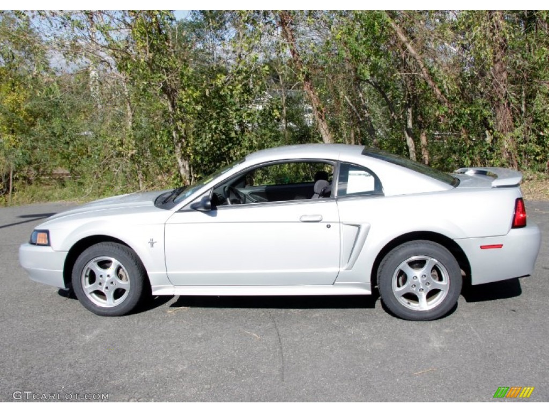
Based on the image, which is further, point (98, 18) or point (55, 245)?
point (98, 18)

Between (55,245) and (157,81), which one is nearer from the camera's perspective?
(55,245)

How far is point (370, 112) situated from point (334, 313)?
10.6 m

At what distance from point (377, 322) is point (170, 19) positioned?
7.82 m

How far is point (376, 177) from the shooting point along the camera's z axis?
4.60 metres

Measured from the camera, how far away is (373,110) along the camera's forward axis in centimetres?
1452

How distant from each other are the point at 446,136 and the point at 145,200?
9202 millimetres

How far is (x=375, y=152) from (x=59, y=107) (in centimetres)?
1134

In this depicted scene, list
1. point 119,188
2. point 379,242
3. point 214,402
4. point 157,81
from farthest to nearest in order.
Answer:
point 119,188
point 157,81
point 379,242
point 214,402

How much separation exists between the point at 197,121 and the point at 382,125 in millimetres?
6197

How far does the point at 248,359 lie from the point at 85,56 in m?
8.64

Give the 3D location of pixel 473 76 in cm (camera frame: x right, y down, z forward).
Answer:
(445, -290, 1159)

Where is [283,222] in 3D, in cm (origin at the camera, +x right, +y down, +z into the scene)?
(8, 15, 450)

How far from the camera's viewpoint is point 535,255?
14.6 ft

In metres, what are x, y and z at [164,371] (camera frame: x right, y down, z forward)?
(-0.81, 1.22, 3.81)

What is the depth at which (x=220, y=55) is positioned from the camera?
11086 millimetres

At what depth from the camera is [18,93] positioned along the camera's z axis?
50.4ft

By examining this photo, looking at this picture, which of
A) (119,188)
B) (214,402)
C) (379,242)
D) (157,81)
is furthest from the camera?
(119,188)

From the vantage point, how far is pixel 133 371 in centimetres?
383

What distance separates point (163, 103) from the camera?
410 inches

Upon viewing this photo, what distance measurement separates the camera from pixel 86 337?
4461mm

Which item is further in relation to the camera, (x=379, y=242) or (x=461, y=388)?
(x=379, y=242)

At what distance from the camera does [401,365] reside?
3.73 meters
